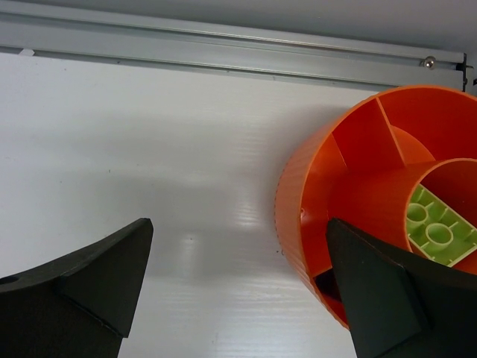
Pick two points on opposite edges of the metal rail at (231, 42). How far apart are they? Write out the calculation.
Real span ≈ 4.1 cm
Endpoints: (228, 69), (233, 26)
Span in pixels = √((233 − 228)² + (69 − 26)²) = 43 px
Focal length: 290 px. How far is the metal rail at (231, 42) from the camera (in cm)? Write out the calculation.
Distance from the camera = focal length × real span / span in pixels = 290 × 4.1 / 43 = 27.7 cm
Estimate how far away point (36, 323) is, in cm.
6.5
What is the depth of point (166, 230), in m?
0.236
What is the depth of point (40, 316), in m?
0.067
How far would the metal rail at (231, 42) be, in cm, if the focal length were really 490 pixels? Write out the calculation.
Distance from the camera = focal length × real span / span in pixels = 490 × 4.1 / 43 = 46.7 cm
